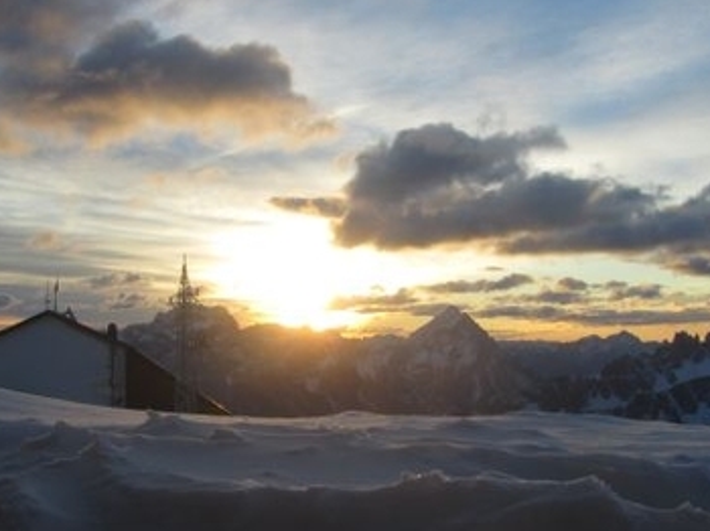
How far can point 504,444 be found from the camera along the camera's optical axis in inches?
360

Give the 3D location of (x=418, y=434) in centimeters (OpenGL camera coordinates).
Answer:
(69, -184, -1085)

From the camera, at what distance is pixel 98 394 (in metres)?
45.2

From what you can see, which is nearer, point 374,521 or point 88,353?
point 374,521

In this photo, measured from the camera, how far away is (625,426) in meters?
14.2

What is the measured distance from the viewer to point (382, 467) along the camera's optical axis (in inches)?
303

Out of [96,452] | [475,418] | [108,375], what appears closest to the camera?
[96,452]

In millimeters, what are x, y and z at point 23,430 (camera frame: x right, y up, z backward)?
(-2827, -1412, -8539)

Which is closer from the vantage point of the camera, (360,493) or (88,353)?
(360,493)

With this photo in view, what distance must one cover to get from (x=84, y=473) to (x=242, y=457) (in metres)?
1.88

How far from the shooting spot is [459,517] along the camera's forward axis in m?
5.13

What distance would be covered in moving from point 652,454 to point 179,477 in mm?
5196

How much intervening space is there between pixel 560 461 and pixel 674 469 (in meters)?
0.88

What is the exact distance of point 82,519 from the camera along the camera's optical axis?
561 centimetres

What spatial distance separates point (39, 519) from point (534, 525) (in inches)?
103

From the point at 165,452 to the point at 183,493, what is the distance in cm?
208

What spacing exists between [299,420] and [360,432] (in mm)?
4269

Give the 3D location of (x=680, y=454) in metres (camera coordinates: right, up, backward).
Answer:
(3.02, -1.76, -9.27)

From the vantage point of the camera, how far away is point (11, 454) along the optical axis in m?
7.56

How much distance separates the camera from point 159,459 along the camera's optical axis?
7.36 metres

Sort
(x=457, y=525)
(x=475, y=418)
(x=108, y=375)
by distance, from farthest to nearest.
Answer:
1. (x=108, y=375)
2. (x=475, y=418)
3. (x=457, y=525)

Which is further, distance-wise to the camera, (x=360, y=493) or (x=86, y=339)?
(x=86, y=339)

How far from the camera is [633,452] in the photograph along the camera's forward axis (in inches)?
382
